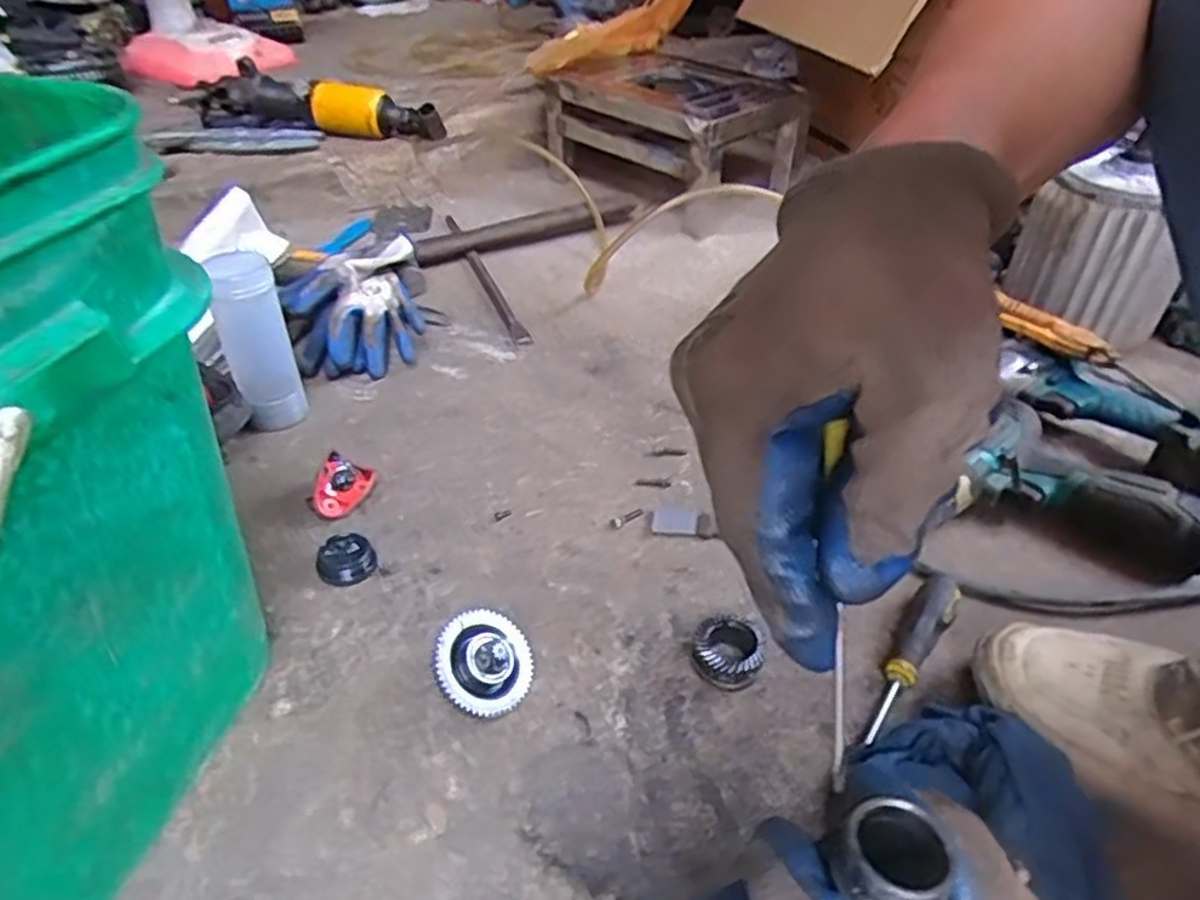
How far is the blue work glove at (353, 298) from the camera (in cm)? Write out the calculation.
Opposite edges: (281, 302), (415, 264)
Real span across the line of sight ≈ 14.7 cm
Apparent span = √((415 - 281)² + (302 - 264)²) = 139 px
Focal length ≈ 770 px
Distance from the camera = focal length · real span / apparent span = 770 · 14.7 / 139 = 81.4 cm
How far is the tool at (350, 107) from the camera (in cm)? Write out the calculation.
Opposite edges: (230, 94), (443, 123)
Real span across the line of sight ≈ 34.3 cm
Apparent span = √((443 - 230)² + (123 - 94)²) = 215 px
Distance from the camera = focal length · real span / apparent span = 770 · 34.3 / 215 = 122.8 cm
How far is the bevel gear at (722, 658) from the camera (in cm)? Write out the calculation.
Opposite edges: (726, 614), (726, 691)
Real span across the line of sight ≈ 5.0 cm
Apparent span = 691 - 614 = 77 px
Distance from the camera = focal length · real span / apparent span = 770 · 5.0 / 77 = 50.0 cm
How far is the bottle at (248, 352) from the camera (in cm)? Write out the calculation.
Opposite edges: (230, 251), (279, 430)
Real span across the line of sight ≈ 16.3 cm
Apparent span = √((279 - 230)² + (430 - 251)²) = 186 px
Distance from the camera = focal length · real span / apparent span = 770 · 16.3 / 186 = 67.5 cm
